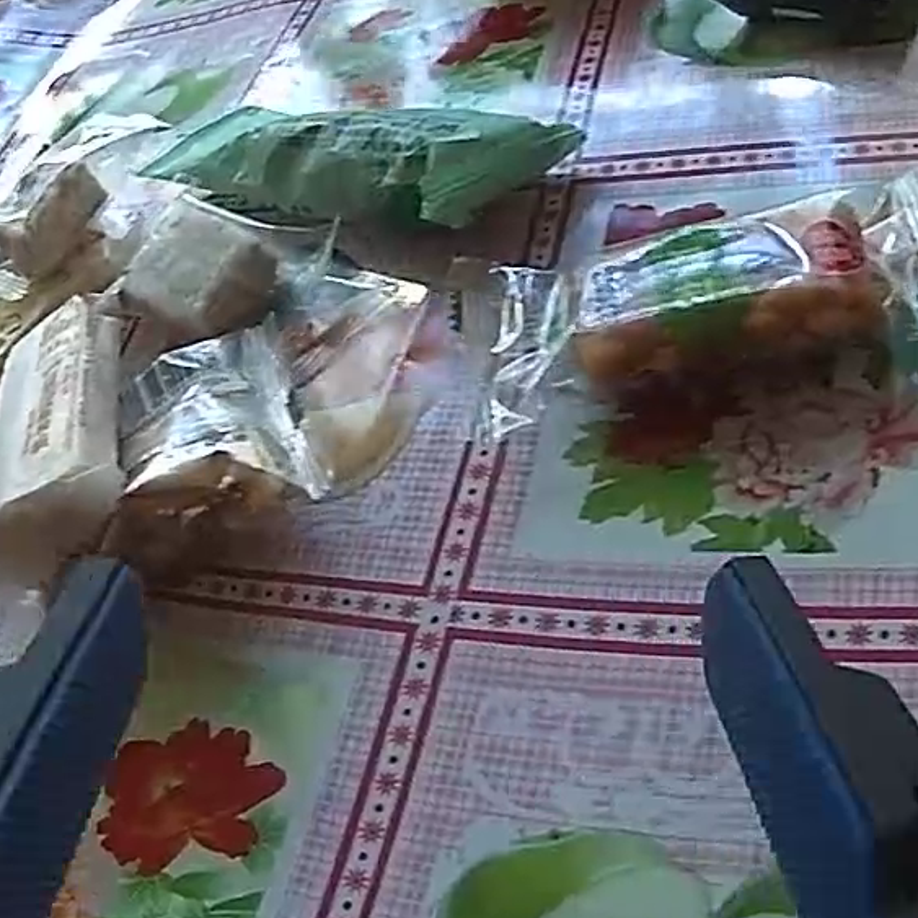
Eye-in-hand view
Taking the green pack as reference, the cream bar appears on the left side in the photo.
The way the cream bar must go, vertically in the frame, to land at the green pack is up.
